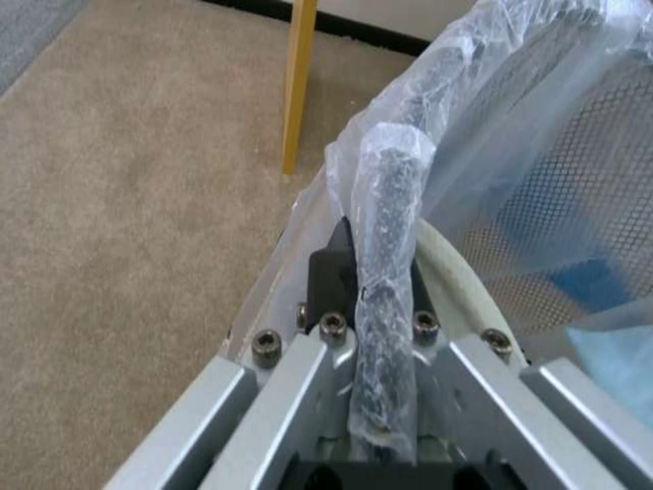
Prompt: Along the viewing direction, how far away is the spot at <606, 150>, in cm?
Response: I'd estimate 16.5 centimetres.

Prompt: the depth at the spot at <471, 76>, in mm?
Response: Roughly 116 millimetres.

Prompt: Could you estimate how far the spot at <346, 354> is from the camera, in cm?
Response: About 8.8 centimetres.

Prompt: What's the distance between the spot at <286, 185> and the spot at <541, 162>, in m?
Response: Approximately 0.544 metres.

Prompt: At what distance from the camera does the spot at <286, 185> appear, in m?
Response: The depth is 0.680 metres.

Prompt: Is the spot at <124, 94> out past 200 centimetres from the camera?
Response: nope

